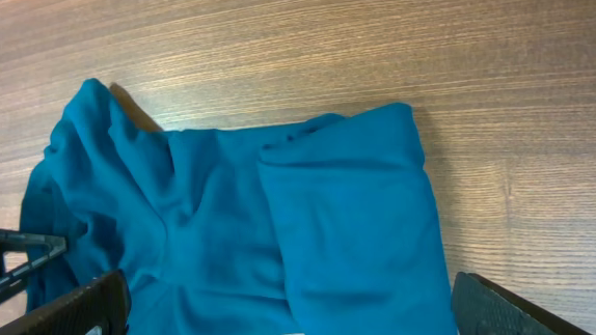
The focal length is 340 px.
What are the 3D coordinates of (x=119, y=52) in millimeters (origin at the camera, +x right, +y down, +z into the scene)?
(-211, -137, 396)

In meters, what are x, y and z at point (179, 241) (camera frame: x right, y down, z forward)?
(-0.115, 0.071, 0.325)

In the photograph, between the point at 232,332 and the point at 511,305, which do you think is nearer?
the point at 511,305

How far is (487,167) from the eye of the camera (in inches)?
10.84

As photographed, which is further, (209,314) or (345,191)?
(209,314)

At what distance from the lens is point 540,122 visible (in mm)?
270

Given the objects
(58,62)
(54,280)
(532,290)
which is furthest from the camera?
(58,62)

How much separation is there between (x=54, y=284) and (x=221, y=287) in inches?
7.39

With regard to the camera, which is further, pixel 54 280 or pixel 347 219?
pixel 54 280

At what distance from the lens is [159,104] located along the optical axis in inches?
14.57

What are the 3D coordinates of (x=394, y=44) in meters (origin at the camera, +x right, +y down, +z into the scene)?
(0.089, -0.115, 0.310)

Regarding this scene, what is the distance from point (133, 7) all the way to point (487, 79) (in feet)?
1.299

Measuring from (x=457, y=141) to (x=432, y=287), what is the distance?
4.80 inches

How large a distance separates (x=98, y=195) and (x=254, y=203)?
0.576 ft

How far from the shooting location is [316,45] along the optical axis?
0.331 meters

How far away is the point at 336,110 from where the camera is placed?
1.036 ft

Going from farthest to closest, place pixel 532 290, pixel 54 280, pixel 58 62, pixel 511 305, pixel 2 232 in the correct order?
1. pixel 58 62
2. pixel 54 280
3. pixel 2 232
4. pixel 532 290
5. pixel 511 305

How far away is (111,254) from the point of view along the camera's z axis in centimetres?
35.0

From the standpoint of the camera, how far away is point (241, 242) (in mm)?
315

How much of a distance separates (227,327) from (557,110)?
33.5 cm

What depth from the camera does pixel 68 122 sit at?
36.6 centimetres

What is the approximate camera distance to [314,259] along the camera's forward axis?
27.7 cm

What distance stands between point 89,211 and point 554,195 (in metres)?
0.431
